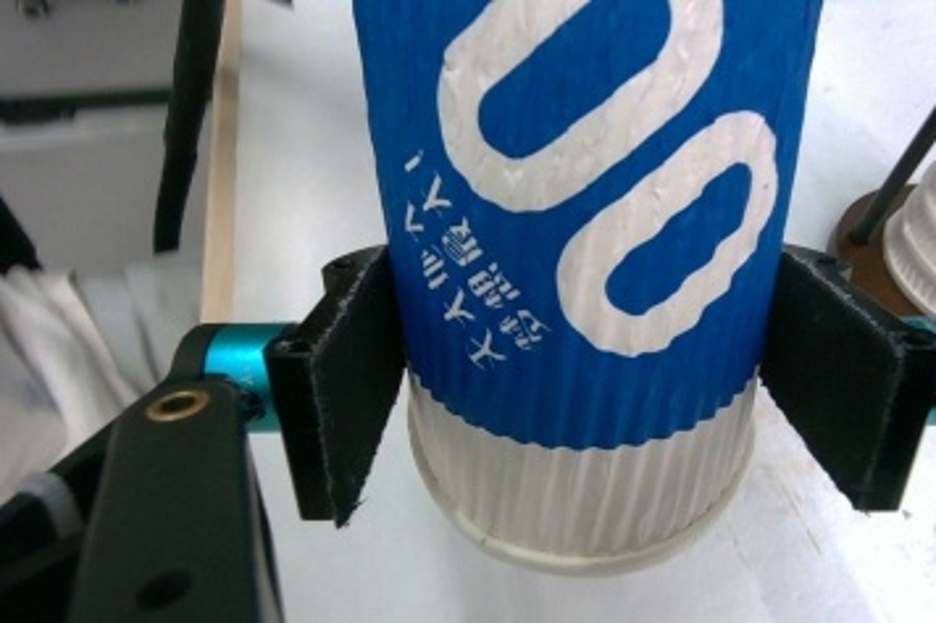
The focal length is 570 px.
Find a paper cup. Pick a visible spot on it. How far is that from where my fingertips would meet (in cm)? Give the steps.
Where the fingertips would meet: pixel (578, 347), depth ≈ 11.2 cm
Paper cup: pixel (585, 124), depth ≈ 6.9 cm
Forward = object depth - fingertip depth = 6.9 - 11.2 = -4.3 cm
Right of the fingertips ≈ -0.3 cm
Down from the fingertips ≈ -3.0 cm
Straight-line distance = √(forward² + right² + down²) = √((-4.3)² + (-0.3)² + (-3.0)²) = 5.3 cm
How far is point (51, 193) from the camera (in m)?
1.086
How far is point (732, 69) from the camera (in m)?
0.068
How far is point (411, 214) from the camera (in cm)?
8.2
